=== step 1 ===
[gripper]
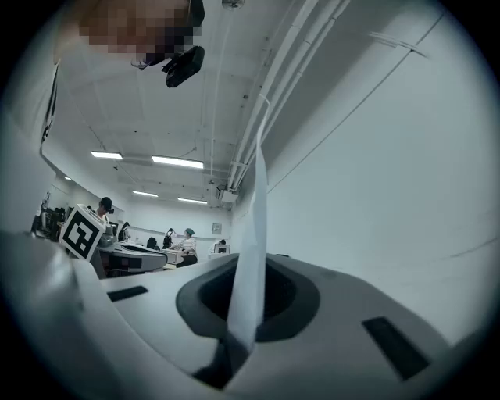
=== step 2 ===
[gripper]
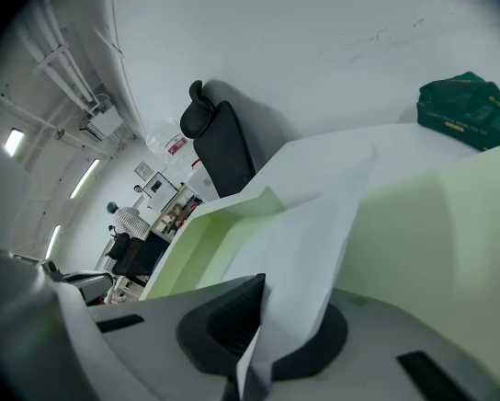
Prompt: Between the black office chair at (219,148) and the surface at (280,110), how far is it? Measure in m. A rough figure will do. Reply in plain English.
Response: Straight-line distance, the surface at (280,110) to the black office chair at (219,148): 0.3 m.

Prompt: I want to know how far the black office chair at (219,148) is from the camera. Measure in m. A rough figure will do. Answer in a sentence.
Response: Relative to the camera, the black office chair at (219,148) sits at a depth of 0.6 m.

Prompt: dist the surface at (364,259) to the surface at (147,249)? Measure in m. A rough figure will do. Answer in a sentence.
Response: Between the surface at (364,259) and the surface at (147,249), the distance is 1.8 m.

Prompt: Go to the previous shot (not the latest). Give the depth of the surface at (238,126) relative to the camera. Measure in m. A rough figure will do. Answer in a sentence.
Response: The z-distance from the camera to the surface at (238,126) is 2.5 m.

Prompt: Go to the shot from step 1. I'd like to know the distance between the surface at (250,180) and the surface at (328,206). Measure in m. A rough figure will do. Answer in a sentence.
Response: The estimated distance from the surface at (328,206) to the surface at (250,180) is 2.6 m.

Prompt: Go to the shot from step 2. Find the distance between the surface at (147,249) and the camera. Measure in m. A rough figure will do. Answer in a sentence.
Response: The distance from the camera to the surface at (147,249) comes out to 1.3 m.

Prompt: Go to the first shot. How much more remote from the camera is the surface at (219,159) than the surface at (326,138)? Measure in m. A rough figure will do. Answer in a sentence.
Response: The surface at (219,159) sits deeper in the scene than the surface at (326,138), by 2.6 m.

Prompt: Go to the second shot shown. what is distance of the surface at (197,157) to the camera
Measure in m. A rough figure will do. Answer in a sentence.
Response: The distance from the camera to the surface at (197,157) is 1.2 m.

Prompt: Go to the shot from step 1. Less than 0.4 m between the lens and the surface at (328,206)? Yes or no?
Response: no

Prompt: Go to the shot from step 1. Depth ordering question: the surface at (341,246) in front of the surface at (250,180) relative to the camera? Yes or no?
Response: yes

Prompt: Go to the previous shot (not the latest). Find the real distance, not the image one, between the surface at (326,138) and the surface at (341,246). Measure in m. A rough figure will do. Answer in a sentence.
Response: From the surface at (326,138) to the surface at (341,246) it is 0.9 m.

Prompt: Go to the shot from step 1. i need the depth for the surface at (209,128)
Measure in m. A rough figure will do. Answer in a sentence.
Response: As far as I can tell, the surface at (209,128) is 2.5 m from the camera.

